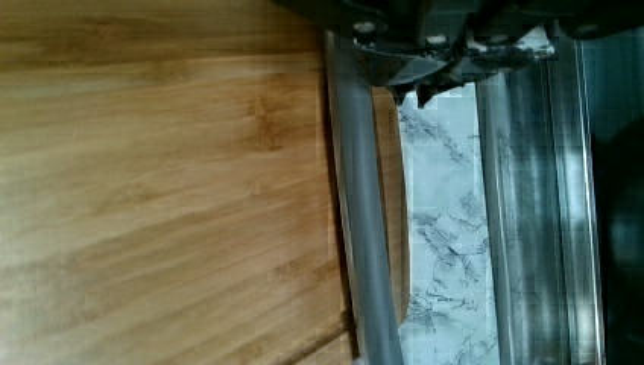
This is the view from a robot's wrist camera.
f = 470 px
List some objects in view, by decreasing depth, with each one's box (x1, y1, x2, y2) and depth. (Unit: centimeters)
1. gray bar: [325, 32, 402, 365], 19.0 cm
2. bamboo cutting board: [0, 0, 352, 365], 15.3 cm

